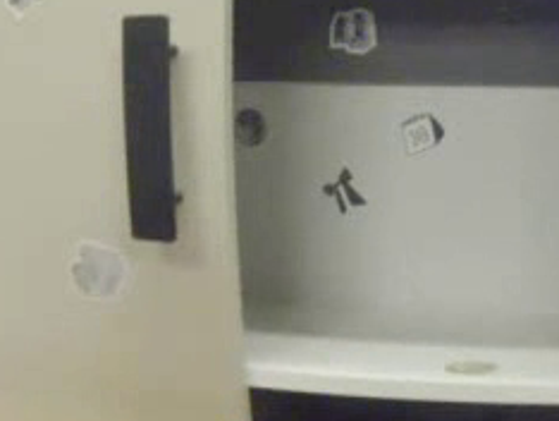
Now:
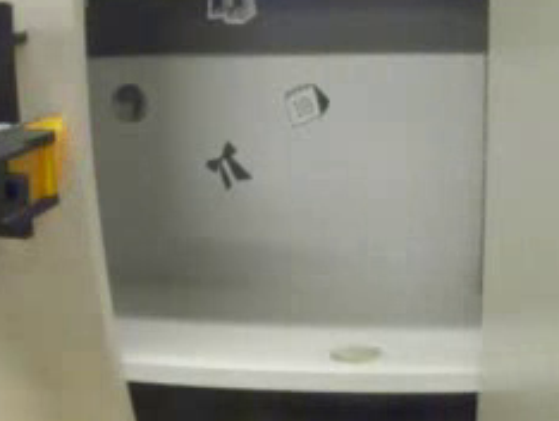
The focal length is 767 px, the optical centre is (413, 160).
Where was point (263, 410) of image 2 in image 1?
[378, 420]
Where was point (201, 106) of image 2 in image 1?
[320, 132]
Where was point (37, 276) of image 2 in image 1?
[171, 281]
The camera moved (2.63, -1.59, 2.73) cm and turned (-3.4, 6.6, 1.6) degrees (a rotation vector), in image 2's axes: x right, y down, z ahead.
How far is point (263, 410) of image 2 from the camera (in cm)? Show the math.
Same point in image 1: (378, 420)
Lens distortion: too large to triangulate
Depth ≈ 74.7 cm
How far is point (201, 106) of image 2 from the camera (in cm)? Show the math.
Same point in image 1: (320, 132)
Lens distortion: too large to triangulate
Depth ≈ 75.4 cm
